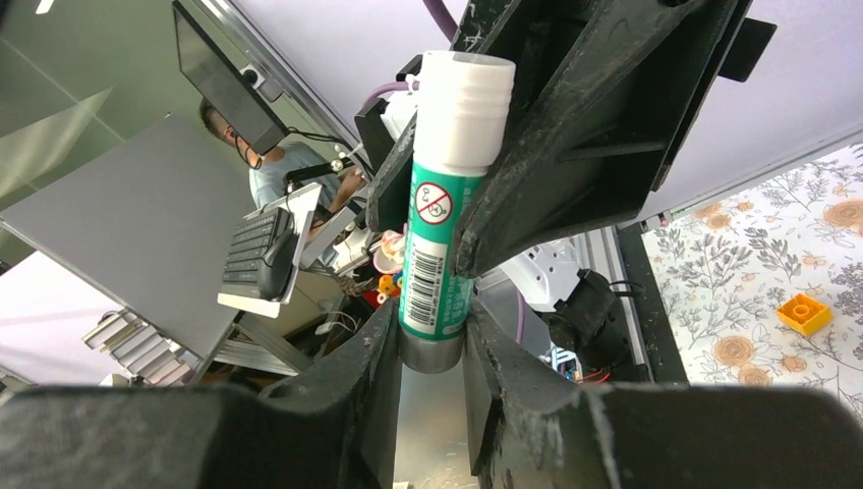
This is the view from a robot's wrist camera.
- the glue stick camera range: 0.085 m
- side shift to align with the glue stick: 0.007 m to the right
